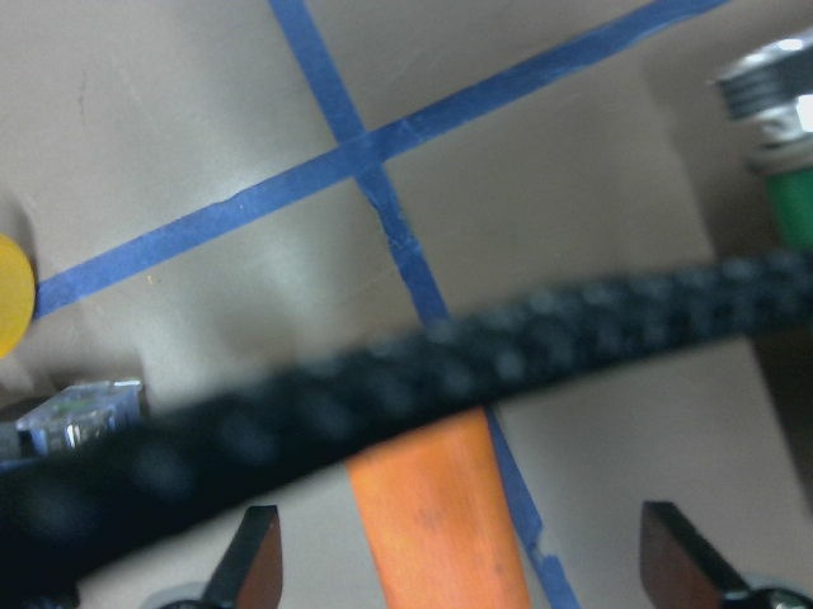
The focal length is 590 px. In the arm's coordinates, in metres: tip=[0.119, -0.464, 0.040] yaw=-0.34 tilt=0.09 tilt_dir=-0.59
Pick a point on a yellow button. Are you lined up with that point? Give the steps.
Yellow button: pixel (15, 267)
Going straight down, the gripper lands at: (441, 474)
Error right in the picture: about -0.130 m
Error up in the picture: about 0.070 m
Picture right, in the arm's axes = (cos(yaw), sin(yaw)) = (cos(-0.34), sin(-0.34)) = (0.943, -0.333)
Picture up, in the arm's axes = (-sin(yaw), cos(yaw)) = (0.333, 0.943)
Move = error right * picture right + error up * picture up = -0.130 * (0.943, -0.333) + 0.070 * (0.333, 0.943) = (-0.099, 0.109) m
New position = tip + move = (0.119, -0.464) + (-0.099, 0.109) = (0.020, -0.355) m
Distance to move = sqrt((-0.099)^2 + 0.109^2) = 0.147 m
Lined up (within 0.02 m)? 0.147 >= 0.02, so no
